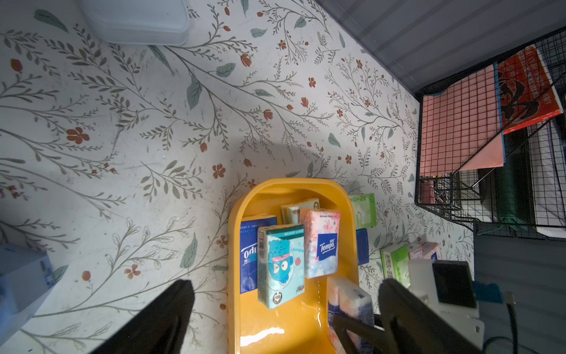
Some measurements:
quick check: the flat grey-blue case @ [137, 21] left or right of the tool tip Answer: left
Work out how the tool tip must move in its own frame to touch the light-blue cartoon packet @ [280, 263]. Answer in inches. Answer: left: 0.1, down: 3.1, forward: 3.2
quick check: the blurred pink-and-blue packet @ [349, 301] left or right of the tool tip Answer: right
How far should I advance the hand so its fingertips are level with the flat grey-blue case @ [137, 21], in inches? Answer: 6.4
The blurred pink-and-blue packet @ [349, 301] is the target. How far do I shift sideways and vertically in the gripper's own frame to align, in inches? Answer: right: 2.9, down: 5.0
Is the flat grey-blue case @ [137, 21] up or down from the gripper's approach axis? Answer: up
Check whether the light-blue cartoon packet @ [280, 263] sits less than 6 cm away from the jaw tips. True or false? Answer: False.
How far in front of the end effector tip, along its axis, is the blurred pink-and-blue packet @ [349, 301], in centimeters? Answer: 7.6
